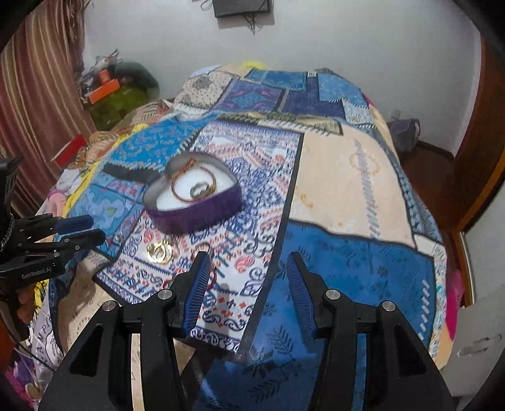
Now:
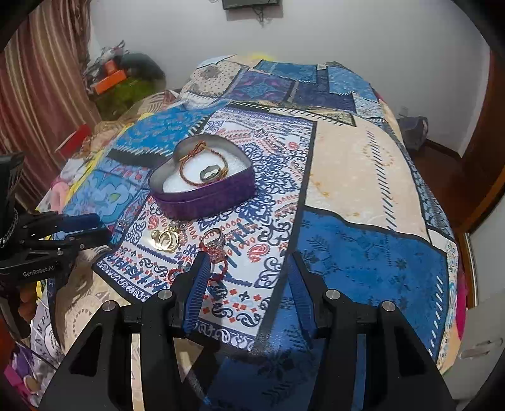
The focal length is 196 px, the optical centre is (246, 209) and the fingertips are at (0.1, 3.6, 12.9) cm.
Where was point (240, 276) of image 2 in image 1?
[227, 286]
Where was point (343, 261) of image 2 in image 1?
[324, 270]
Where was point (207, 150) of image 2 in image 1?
[197, 166]
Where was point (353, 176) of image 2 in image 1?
[338, 186]
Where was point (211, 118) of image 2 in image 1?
[201, 132]
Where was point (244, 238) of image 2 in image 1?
[231, 250]
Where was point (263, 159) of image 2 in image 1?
[250, 174]
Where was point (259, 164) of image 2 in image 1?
[246, 178]
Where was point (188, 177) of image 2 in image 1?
[180, 194]
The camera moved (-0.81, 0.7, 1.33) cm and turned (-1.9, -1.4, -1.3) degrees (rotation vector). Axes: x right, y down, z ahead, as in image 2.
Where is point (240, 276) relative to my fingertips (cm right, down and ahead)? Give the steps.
Match in image 1: (227, 286)
Lens distortion: small
Corrected for the turn = (227, 286) rotated by (1.9, 1.4, 1.3) degrees = (230, 278)
Disparity in x = 230 - 240 = -10 px
Pixels from centre = 230 - 246 = -16 px
Depth = (focal length × move right - pixels from centre × move ahead) / disparity = (196 × (-0.81) - (-16) × 1.33) / (-10) = (-158.76 - (-21.28)) / (-10) = -137.48 / (-10) = 13.7 cm
Right of the camera ≈ -0.4 cm
Down from the camera ≈ 5.0 cm
From the fingertips = (right, down, depth) - fingertips = (-0.4, 5.0, 13.7) - (0.1, 3.6, 12.9) = (-0.5, 1.4, 0.8) cm
Would closing now pinch that exact spot? maybe
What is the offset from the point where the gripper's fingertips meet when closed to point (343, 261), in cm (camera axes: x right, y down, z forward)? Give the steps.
Match in image 1: (324, 270)
Lens distortion: too large to triangulate
Depth ≈ 13.4 cm
Right of the camera ≈ 7.5 cm
Down from the camera ≈ 4.1 cm
From the fingertips = (right, down, depth) - fingertips = (7.5, 4.1, 13.4) - (0.1, 3.6, 12.9) = (7.4, 0.5, 0.5) cm
Would closing now pinch that exact spot? no
